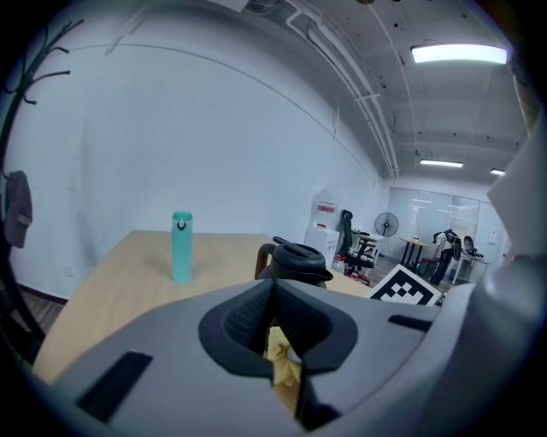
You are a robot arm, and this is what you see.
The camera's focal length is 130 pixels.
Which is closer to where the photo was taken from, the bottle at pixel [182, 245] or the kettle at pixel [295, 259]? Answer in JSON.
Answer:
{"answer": "kettle"}
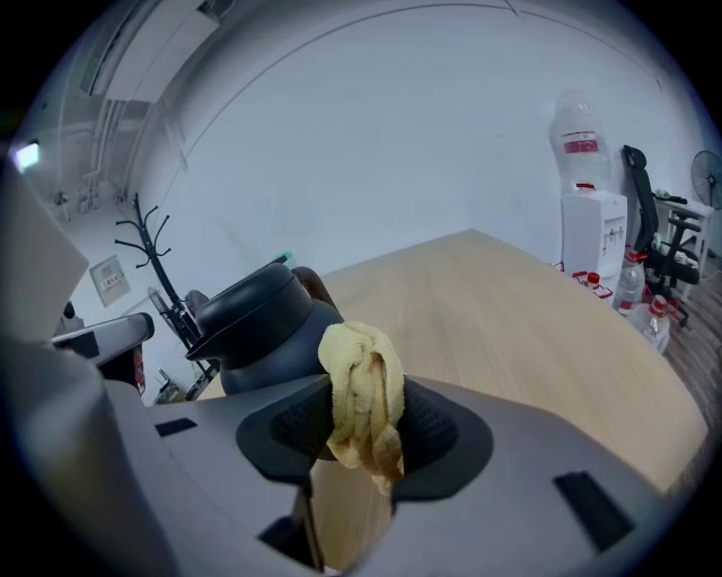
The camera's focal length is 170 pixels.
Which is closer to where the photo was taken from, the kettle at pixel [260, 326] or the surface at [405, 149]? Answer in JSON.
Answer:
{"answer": "kettle at pixel [260, 326]"}
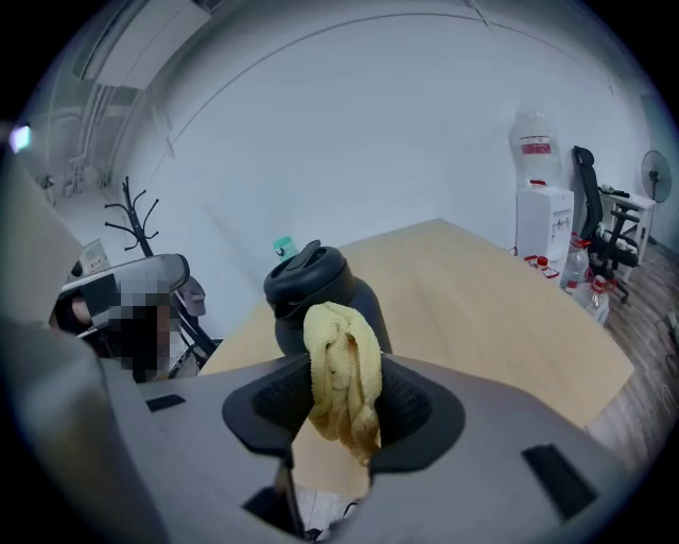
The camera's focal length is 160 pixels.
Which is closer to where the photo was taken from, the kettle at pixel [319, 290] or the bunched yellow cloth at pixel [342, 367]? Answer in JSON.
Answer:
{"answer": "bunched yellow cloth"}
